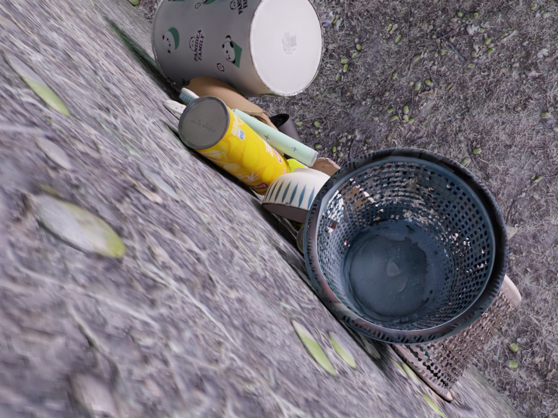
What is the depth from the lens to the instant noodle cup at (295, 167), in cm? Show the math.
Edge pixels: (293, 158), (301, 224)
Physical span across the view ~ 12.0 cm
Span in the image = sqrt((301 - 293)**2 + (224 - 158)**2) = 66 px
Focal length ~ 530 px
Distance = focal length * physical span / span in the image = 530 * 12.0 / 66 = 96.4 cm
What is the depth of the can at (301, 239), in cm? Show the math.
Edge pixels: (301, 254), (335, 225)
Physical span across the view ~ 6.5 cm
Span in the image = sqrt((335 - 301)**2 + (254 - 225)**2) = 45 px
Distance = focal length * physical span / span in the image = 530 * 6.5 / 45 = 76.6 cm
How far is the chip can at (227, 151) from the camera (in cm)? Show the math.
Edge pixels: (185, 107), (270, 184)
Physical span across the view ~ 15.7 cm
Span in the image = sqrt((270 - 185)**2 + (184 - 107)**2) = 115 px
Distance = focal length * physical span / span in the image = 530 * 15.7 / 115 = 72.4 cm
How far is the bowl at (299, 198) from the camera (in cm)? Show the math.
Edge pixels: (307, 167), (279, 216)
Physical span across the view ~ 8.0 cm
Span in the image = sqrt((307 - 279)**2 + (216 - 167)**2) = 56 px
Distance = focal length * physical span / span in the image = 530 * 8.0 / 56 = 75.7 cm
